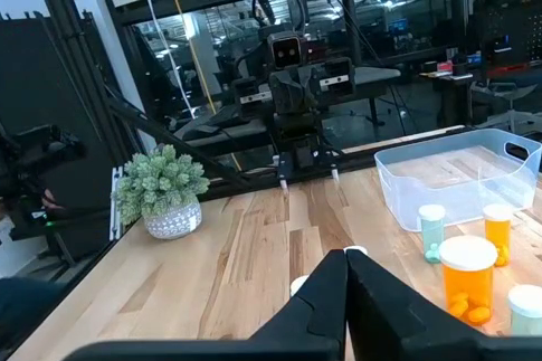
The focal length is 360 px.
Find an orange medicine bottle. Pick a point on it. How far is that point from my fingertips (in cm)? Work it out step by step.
Where the fingertips would meet: pixel (352, 262), depth ≈ 10.9 cm
Orange medicine bottle: pixel (467, 252), depth ≈ 29.4 cm
Ahead = object depth - fingertip depth = 29.4 - 10.9 = 18.5 cm
Right of the fingertips ≈ 11.2 cm
Down from the fingertips ≈ 2.3 cm
Distance = sqrt(ahead^2 + right^2 + down^2) = sqrt(18.5^2 + 11.2^2 + 2.3^2) = 21.7 cm
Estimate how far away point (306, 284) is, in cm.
8.1
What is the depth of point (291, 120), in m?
0.723
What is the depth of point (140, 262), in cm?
53.9
